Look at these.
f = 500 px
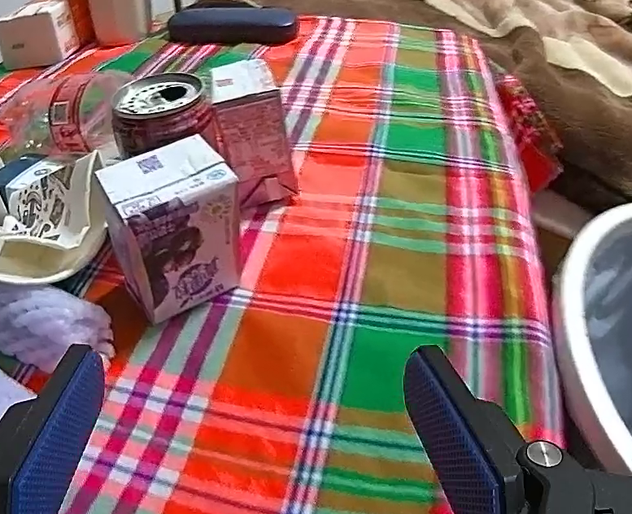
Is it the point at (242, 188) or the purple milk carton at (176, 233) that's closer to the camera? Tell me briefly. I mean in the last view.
Pretty sure it's the purple milk carton at (176, 233).
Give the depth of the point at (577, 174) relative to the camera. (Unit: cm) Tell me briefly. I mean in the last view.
About 49.3cm from the camera.
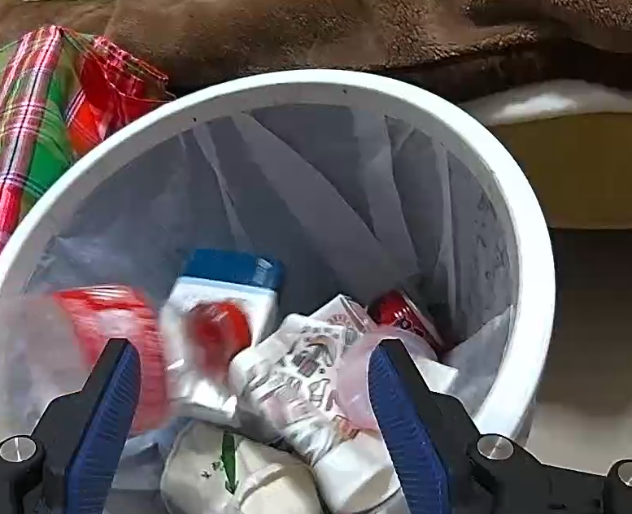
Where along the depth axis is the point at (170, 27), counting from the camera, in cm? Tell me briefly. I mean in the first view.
Depth: 50.6cm.
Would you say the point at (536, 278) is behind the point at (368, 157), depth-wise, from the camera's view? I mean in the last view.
no
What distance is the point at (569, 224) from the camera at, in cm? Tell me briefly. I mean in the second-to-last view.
50.2cm from the camera.
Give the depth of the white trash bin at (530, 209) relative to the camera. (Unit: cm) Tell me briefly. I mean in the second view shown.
Approximately 16.5cm.
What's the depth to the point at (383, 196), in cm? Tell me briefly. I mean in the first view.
It's roughly 29.8cm from the lens.
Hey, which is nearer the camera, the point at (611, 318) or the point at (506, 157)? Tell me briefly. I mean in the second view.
That would be the point at (506, 157).
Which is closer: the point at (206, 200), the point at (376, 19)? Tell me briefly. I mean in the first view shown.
The point at (206, 200) is closer to the camera.
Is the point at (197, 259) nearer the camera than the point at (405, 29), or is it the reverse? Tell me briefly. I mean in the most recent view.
The point at (197, 259) is closer.
